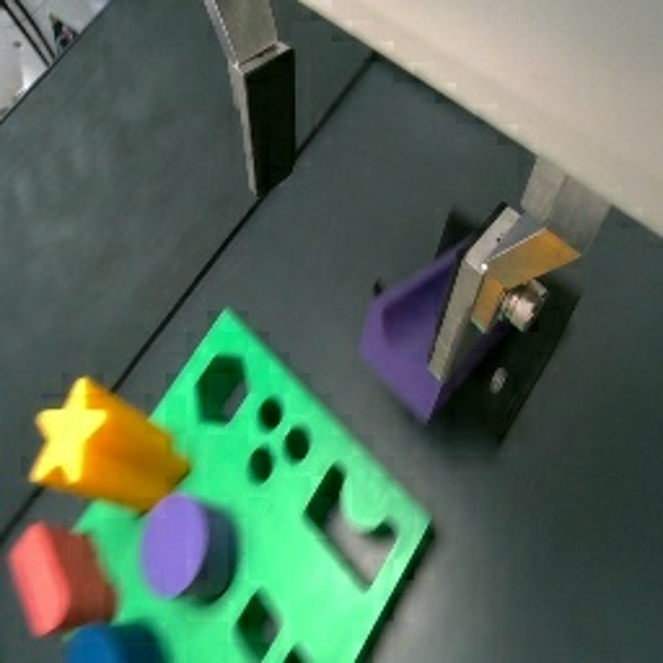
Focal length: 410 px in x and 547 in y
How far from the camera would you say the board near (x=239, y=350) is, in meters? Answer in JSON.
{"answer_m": 0.363}
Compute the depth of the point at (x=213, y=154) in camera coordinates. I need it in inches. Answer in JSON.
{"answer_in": 17.9}
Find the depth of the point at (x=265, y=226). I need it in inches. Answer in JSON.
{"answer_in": 18.6}
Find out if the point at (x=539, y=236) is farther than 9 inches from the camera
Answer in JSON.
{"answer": false}
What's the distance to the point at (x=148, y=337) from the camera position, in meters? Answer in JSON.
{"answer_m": 0.454}
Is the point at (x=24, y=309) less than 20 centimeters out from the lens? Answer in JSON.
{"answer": false}
